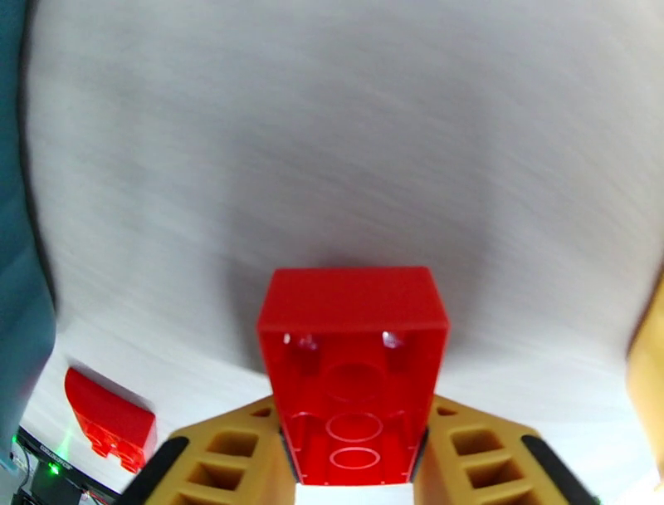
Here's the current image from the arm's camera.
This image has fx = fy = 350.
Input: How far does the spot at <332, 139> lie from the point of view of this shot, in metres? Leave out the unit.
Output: 0.066
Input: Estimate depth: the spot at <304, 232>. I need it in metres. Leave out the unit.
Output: 0.075
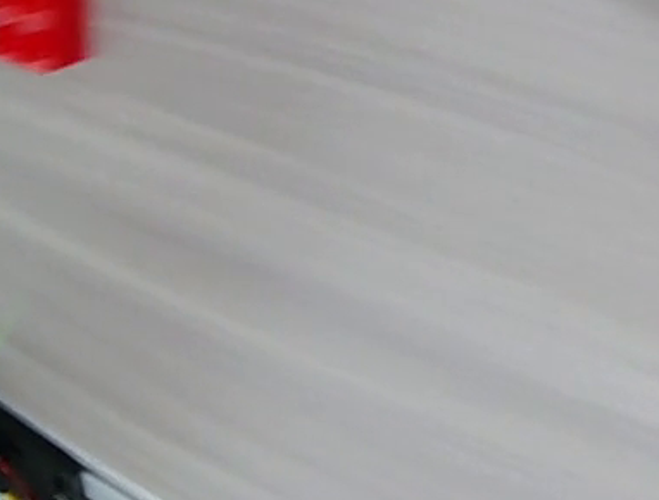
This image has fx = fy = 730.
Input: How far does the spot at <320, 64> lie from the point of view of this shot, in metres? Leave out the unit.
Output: 0.186
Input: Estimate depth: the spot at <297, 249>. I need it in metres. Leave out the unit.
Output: 0.217
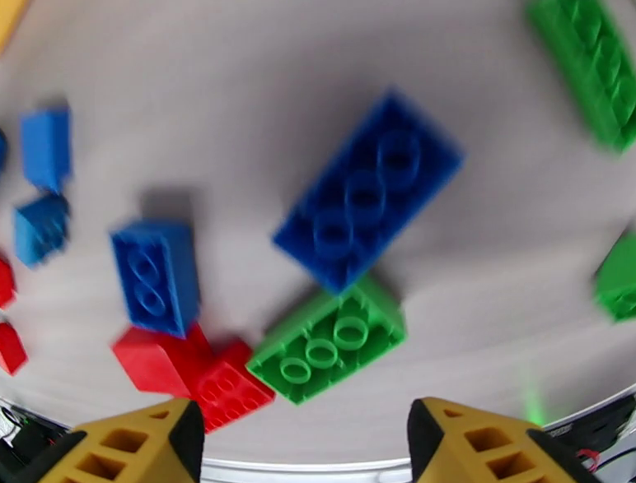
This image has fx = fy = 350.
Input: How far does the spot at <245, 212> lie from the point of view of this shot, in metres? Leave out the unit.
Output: 0.138
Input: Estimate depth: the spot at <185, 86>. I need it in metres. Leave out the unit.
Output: 0.121
